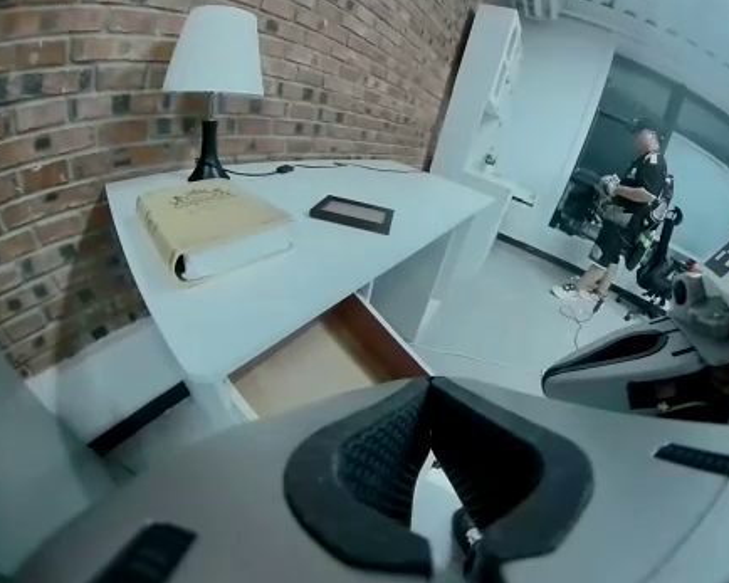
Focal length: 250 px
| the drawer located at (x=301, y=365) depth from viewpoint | 48.8 cm |
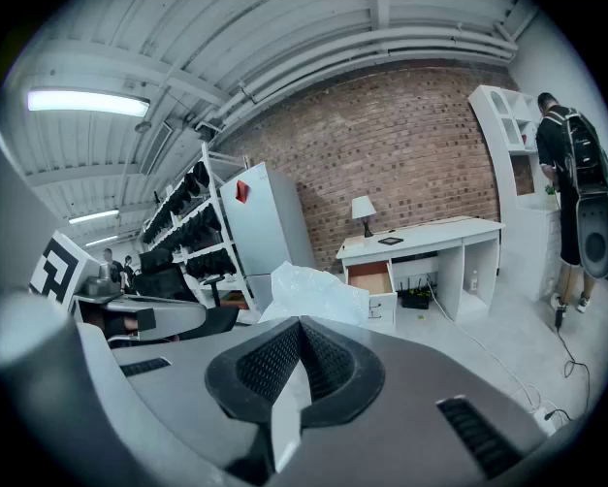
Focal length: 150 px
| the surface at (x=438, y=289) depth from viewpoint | 106.6 cm |
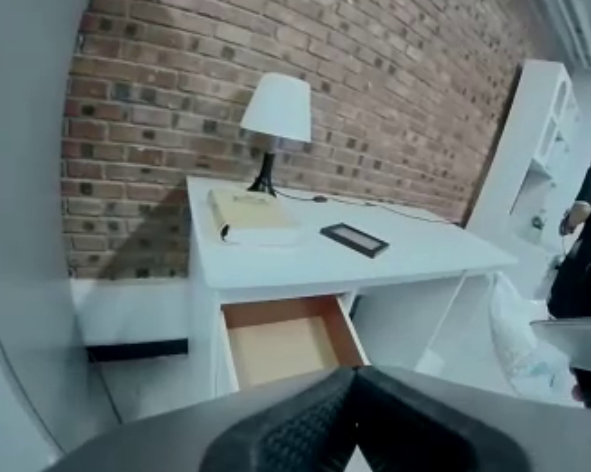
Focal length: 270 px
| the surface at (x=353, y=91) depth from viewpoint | 97.2 cm |
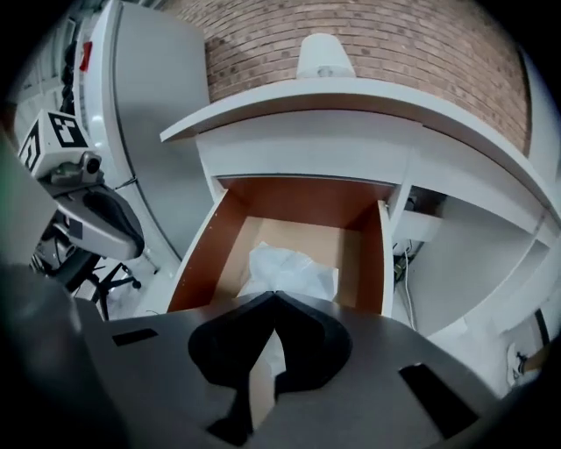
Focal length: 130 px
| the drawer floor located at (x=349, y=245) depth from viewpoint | 24.2 cm |
